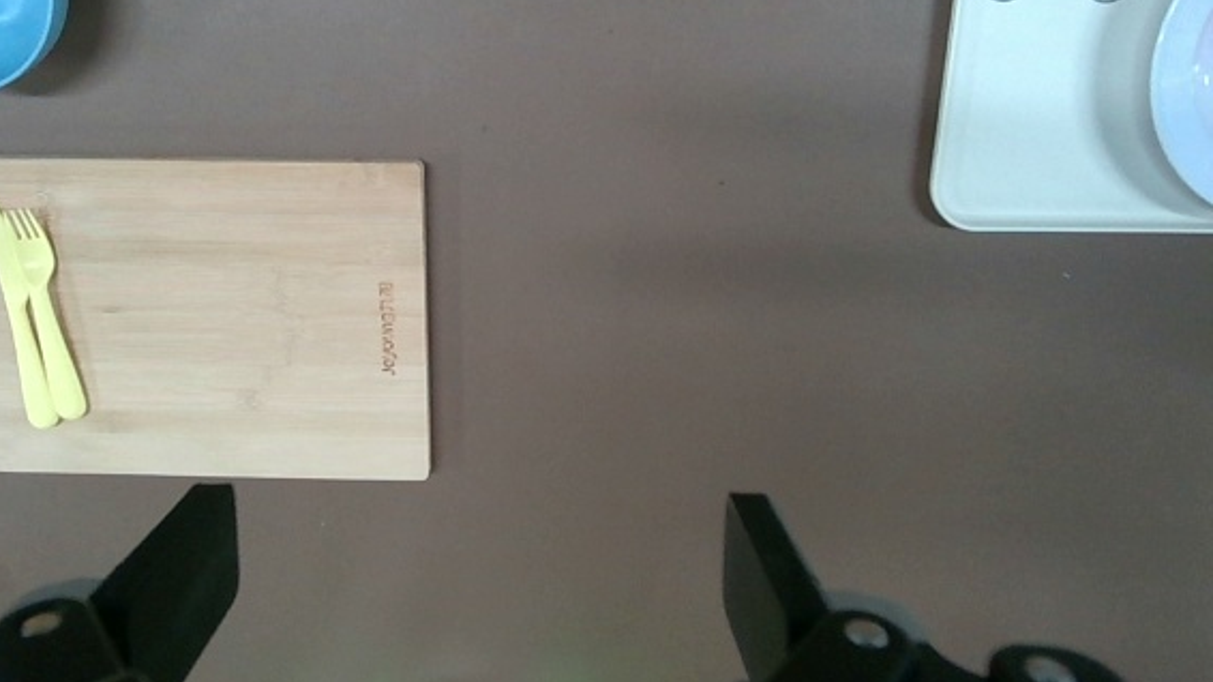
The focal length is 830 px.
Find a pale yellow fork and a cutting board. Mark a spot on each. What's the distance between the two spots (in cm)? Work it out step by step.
Pale yellow fork: at (35, 247), depth ≈ 57.0 cm
Cutting board: at (243, 299), depth ≈ 58.2 cm
Gap across the image ≈ 14.5 cm
Depth gap = 58.2 - 57.0 = 1.2 cm
Total distance = sqrt(gap across the image^2 + depth gap^2) = sqrt(14.5^2 + 1.2^2) = 14.5 cm
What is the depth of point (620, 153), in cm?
57.0
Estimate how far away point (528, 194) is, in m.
0.577
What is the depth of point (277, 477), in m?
0.627
